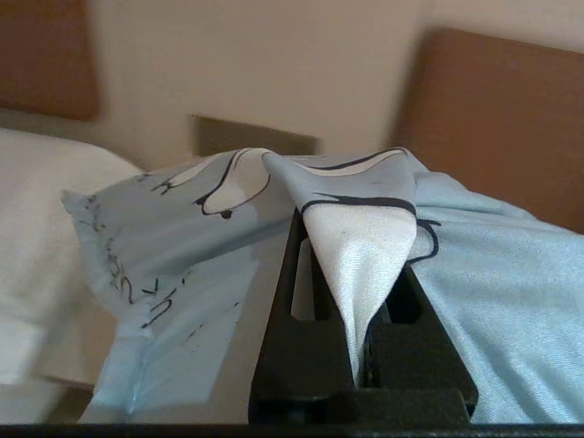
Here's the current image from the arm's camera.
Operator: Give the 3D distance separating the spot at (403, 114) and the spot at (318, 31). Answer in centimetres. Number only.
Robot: 21
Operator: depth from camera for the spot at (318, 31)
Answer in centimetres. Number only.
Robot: 68
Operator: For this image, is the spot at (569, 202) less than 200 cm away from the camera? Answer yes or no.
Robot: Yes.
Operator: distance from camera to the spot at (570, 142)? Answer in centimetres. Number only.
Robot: 65
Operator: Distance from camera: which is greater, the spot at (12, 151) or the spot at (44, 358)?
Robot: spot at (12, 151)
